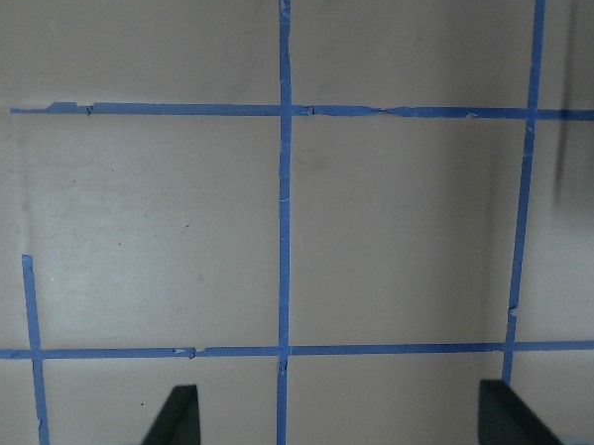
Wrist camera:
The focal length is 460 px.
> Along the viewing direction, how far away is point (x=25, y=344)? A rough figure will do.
18 inches
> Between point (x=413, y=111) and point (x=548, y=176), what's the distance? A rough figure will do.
6 inches
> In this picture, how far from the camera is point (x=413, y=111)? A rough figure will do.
17 inches
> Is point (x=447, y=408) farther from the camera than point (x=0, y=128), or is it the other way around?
Point (x=447, y=408)
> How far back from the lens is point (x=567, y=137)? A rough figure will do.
18 inches
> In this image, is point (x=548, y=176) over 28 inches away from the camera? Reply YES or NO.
NO
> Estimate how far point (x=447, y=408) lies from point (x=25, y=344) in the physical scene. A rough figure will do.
17 inches
